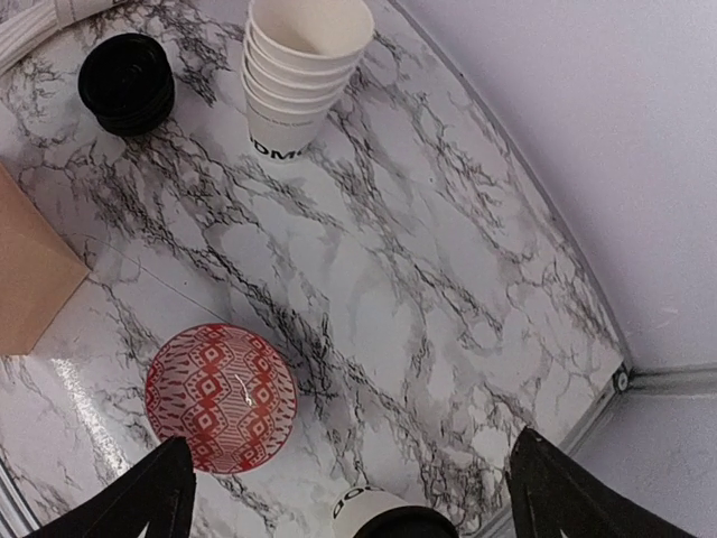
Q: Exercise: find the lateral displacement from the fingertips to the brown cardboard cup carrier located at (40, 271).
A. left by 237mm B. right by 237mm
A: A
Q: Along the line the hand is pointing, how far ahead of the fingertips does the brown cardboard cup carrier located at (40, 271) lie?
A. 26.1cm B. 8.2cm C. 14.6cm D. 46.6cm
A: C
